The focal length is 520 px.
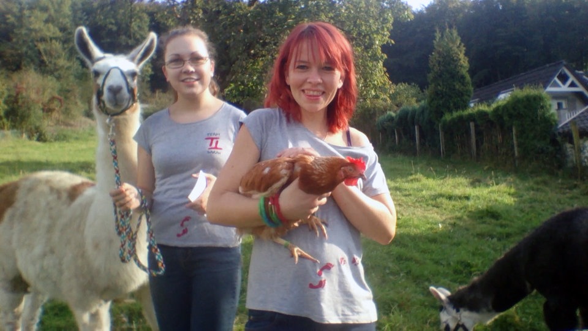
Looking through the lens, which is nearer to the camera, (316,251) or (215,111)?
(316,251)

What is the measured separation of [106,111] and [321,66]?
5.79 ft

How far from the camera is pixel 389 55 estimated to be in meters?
49.6

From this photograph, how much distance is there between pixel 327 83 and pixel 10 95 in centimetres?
2644

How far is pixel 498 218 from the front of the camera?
25.2ft

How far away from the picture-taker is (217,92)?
2977mm

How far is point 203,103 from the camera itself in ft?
8.57

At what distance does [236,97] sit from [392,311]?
13.3m

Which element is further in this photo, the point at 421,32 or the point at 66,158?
the point at 421,32

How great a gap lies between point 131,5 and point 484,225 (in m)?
18.7

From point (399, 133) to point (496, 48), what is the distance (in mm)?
27884

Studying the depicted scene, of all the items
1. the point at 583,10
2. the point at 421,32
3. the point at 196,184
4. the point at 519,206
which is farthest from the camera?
the point at 421,32

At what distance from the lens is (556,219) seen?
181 inches

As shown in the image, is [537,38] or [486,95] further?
[537,38]

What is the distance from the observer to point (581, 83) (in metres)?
29.3

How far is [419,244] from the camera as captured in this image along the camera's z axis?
21.4 feet

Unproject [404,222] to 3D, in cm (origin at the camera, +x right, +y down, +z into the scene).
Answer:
(160, 82, 746)

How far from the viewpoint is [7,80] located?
26.8 meters

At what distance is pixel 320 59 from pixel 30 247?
2899 millimetres

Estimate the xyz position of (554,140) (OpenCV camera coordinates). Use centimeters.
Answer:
(637, -62, 1263)

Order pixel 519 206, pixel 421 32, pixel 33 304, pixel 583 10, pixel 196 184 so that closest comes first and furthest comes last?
pixel 196 184
pixel 33 304
pixel 519 206
pixel 583 10
pixel 421 32

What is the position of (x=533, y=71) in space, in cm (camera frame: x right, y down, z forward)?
(1470, -576, 3166)

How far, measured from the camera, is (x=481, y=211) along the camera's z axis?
793cm
